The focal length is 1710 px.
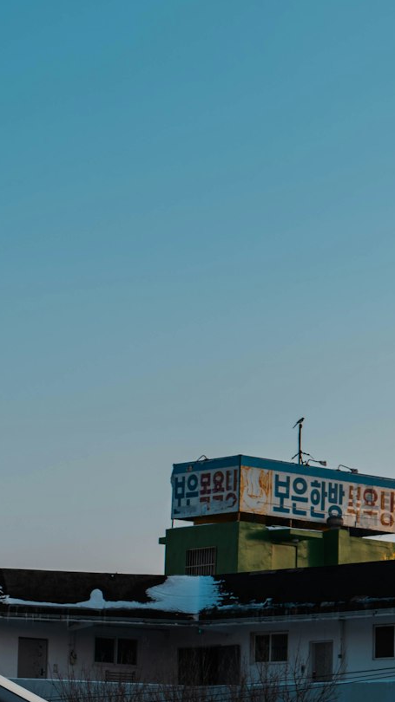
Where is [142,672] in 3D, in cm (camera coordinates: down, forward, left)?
(1106, 5821, 188)

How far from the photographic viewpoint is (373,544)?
79380 millimetres

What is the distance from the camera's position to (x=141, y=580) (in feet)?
197

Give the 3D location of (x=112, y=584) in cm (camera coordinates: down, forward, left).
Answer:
(815, 5928, 296)

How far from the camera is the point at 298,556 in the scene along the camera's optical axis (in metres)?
74.8

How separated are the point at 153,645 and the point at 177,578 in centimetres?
275

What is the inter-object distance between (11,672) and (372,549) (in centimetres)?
2663

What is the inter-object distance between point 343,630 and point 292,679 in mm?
2580

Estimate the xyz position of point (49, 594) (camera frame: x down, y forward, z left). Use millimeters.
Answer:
(8338, 58099, 5055)

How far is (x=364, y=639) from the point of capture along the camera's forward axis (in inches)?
2154

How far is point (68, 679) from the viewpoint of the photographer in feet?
176

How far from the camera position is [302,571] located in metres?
57.1

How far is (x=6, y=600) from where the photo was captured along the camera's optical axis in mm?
56831

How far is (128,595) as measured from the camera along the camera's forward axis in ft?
194

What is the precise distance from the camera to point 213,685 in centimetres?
5305
